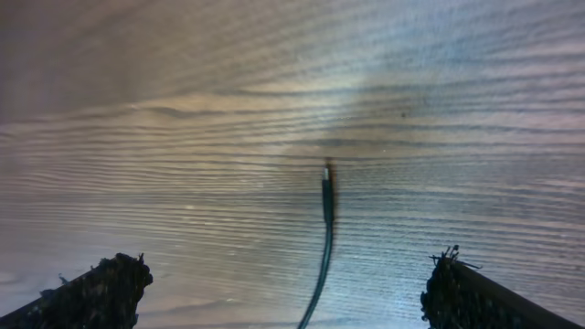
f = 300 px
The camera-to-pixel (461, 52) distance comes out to 157 millimetres.
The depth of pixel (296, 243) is 208 millimetres.
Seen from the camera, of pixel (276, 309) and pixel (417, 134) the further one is pixel (276, 309).
